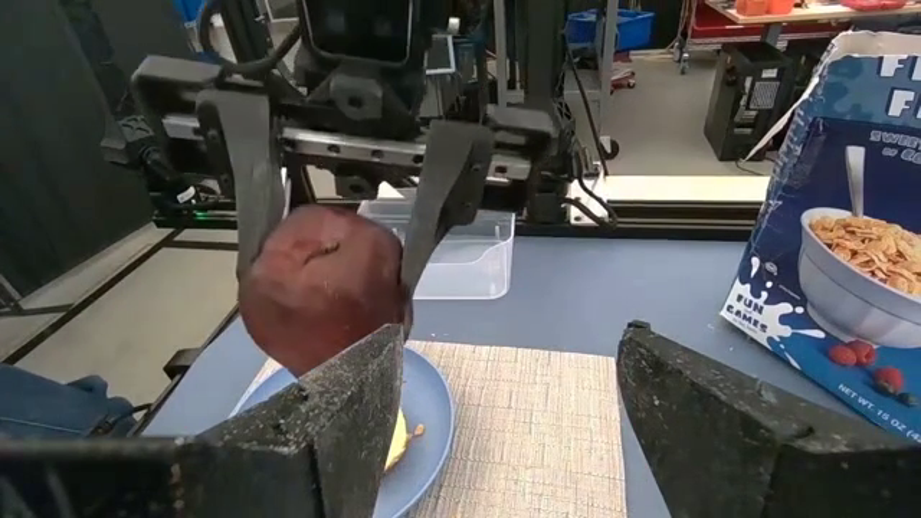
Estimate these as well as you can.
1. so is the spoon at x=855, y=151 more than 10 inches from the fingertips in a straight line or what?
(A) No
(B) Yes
B
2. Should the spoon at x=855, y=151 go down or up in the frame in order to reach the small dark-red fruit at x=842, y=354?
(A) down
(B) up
A
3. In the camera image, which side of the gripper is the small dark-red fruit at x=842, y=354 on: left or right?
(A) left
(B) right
B
